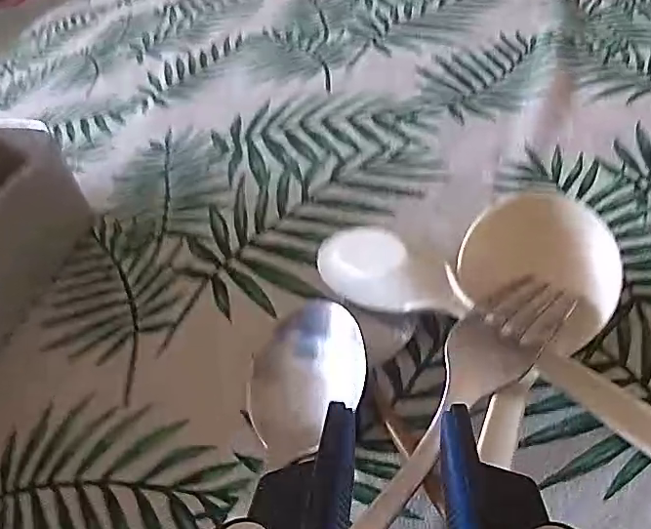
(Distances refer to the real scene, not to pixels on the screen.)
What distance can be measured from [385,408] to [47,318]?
0.163m

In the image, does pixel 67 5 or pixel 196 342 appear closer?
pixel 196 342

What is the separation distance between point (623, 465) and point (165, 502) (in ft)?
0.462

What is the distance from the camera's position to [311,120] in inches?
12.40

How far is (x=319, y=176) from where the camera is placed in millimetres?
276

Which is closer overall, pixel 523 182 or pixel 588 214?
pixel 588 214

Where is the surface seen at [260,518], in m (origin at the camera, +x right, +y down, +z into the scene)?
(-0.010, 0.038, 0.084)

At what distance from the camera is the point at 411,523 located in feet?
0.512

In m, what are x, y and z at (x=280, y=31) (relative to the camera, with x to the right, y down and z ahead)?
(-0.036, -0.169, 0.415)

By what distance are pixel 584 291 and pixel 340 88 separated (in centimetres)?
20.5

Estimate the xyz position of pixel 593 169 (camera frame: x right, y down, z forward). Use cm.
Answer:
(11.6, -4.2, 24.1)

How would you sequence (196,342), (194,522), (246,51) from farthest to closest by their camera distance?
(246,51) → (196,342) → (194,522)

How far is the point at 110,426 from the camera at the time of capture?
203mm

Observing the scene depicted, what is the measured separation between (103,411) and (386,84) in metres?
0.226

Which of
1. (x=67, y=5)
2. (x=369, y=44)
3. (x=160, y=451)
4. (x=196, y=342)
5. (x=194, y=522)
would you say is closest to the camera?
(x=194, y=522)

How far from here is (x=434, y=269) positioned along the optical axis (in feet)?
0.638

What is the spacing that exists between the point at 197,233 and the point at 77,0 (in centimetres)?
57.0

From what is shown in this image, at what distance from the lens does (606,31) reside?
1.087 ft

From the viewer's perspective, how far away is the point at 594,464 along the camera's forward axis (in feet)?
0.504

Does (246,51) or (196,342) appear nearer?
(196,342)

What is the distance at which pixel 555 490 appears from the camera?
5.98 inches

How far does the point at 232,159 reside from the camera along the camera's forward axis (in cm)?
30.3

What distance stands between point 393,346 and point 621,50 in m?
0.244
